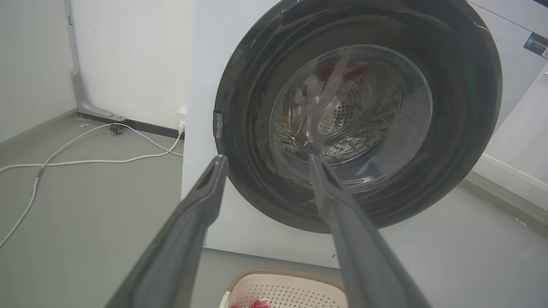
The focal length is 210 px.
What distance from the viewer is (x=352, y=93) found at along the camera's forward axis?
1.378 feet

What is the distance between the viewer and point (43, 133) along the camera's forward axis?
0.89 meters

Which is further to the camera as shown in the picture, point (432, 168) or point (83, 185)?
point (83, 185)

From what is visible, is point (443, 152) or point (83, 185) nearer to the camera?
point (443, 152)

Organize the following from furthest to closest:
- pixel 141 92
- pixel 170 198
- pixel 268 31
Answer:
pixel 141 92
pixel 170 198
pixel 268 31

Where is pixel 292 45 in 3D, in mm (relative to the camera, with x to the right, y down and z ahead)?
(30, -162, 329)

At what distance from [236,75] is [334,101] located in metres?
0.21

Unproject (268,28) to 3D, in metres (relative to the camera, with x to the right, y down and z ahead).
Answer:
(-0.007, -0.177, 0.307)

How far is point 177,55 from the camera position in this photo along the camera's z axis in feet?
2.89

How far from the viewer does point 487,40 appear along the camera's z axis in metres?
0.29

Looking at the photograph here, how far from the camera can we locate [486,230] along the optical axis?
41.34 inches

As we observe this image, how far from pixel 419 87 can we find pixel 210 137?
0.40 metres

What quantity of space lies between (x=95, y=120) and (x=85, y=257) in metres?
0.79

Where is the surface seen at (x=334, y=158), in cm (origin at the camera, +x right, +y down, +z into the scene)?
(14.8, 2.5, 50.8)

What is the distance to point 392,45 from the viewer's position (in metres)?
0.33

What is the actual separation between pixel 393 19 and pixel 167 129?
3.527ft

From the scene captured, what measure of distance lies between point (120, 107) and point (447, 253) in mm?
1644

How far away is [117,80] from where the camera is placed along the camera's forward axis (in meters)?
0.95

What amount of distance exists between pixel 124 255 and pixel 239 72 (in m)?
0.60

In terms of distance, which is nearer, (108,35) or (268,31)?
(268,31)

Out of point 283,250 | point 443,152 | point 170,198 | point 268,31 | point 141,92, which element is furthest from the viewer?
point 141,92

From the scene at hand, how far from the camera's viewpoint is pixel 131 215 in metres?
0.68

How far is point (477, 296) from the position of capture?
27.68 inches
